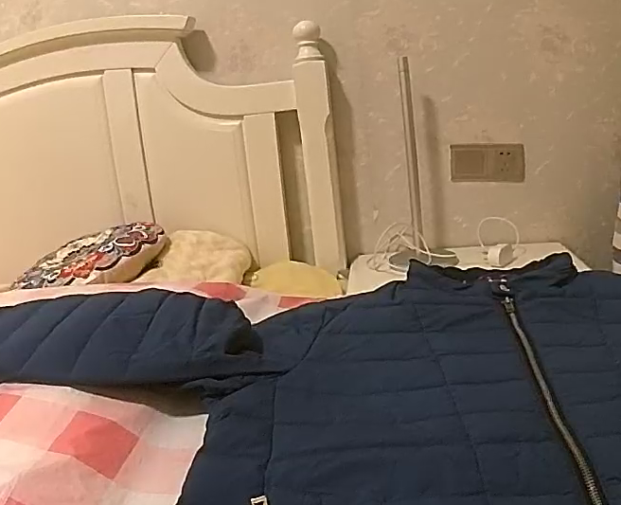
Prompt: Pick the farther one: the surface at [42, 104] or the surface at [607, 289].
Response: surface at [42, 104]

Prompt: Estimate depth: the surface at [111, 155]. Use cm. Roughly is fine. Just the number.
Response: 135

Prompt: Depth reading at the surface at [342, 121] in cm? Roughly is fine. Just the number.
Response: 132

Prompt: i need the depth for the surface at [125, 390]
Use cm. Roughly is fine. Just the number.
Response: 47

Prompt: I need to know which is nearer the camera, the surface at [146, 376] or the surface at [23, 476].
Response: surface at [23, 476]

